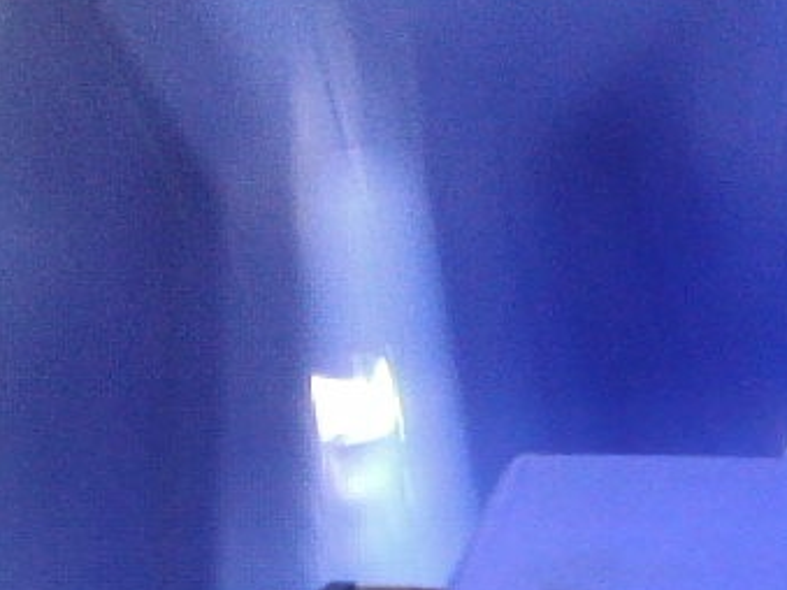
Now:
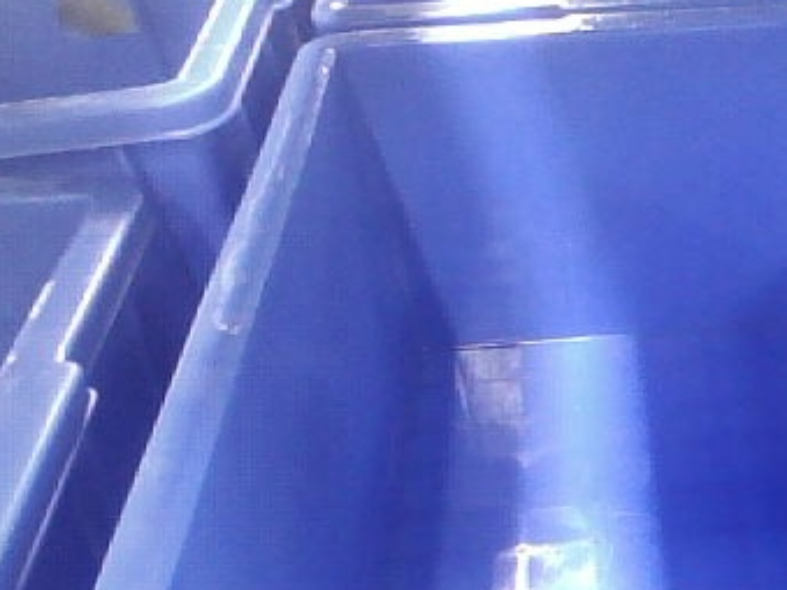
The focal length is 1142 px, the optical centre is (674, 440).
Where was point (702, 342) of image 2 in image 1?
[501, 171]
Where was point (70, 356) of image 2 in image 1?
out of view
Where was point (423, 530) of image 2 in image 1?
[201, 416]
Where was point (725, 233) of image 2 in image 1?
[514, 50]
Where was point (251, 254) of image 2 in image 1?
out of view
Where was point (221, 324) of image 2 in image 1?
out of view
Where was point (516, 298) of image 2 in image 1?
[283, 131]
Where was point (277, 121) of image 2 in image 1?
out of view
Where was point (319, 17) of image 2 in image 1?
out of view
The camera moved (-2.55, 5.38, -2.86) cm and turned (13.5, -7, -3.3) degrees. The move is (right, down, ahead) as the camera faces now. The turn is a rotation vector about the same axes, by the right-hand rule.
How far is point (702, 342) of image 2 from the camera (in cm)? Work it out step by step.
Same point in image 1: (501, 171)
Lens distortion: small
Corrected for the turn = (501, 171) rotated by (-13.5, 7, 3.3) degrees = (653, 441)
Shift in y = 441 - 342 = 99 px
Pixels from centre = 441 - 440 = 1 px
Depth = (focal length * move down - pixels from centre * move ahead) / shift = (1142 * 5.38 - 1 * (-2.86)) / 99 = (6143.96 - (-2.86)) / 99 = 6146.82 / 99 = 62.1 cm
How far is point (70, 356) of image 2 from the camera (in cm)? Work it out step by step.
Same point in image 1: out of view, so can't triangulate
Estimated depth ~ 35.6 cm
